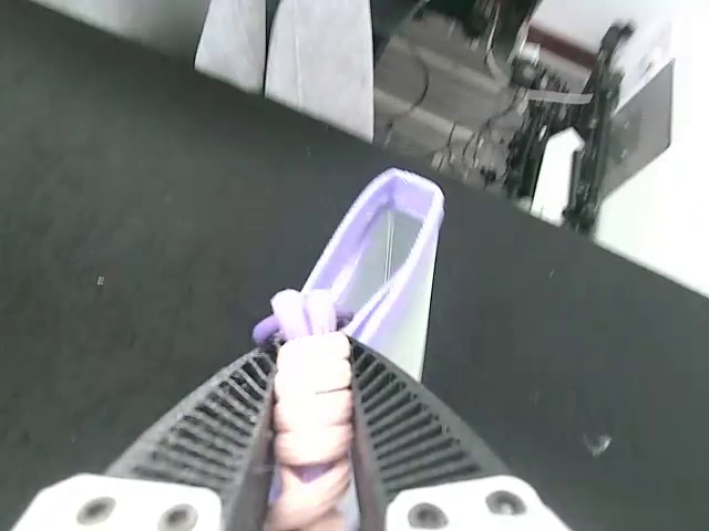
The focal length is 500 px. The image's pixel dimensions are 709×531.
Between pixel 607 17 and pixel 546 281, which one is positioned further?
pixel 607 17

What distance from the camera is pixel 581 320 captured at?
1.367 feet

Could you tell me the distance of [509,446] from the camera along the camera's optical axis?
36.4 centimetres

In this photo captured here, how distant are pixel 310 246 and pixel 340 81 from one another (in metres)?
0.18

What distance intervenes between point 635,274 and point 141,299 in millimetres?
411

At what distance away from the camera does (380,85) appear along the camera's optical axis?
1.19 metres

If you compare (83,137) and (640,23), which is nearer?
(83,137)

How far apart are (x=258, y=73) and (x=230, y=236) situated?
0.17 m

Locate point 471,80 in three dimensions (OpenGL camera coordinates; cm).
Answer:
(30.1, 44.0, -123.5)

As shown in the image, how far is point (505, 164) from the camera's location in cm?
113.6

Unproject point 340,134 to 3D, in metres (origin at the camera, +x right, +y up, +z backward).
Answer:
(-0.007, 0.116, -0.463)

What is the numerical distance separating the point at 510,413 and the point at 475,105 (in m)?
0.97

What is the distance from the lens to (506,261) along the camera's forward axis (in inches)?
17.00

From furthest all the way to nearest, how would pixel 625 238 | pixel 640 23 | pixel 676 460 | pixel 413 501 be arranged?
pixel 640 23 > pixel 625 238 > pixel 676 460 > pixel 413 501

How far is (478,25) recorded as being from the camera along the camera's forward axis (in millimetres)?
1205

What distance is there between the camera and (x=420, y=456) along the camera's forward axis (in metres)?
0.09

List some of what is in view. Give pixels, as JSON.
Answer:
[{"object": "purple knot", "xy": [297, 315]}, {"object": "lilac pouch", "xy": [381, 261]}]

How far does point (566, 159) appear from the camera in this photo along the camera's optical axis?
1.01m
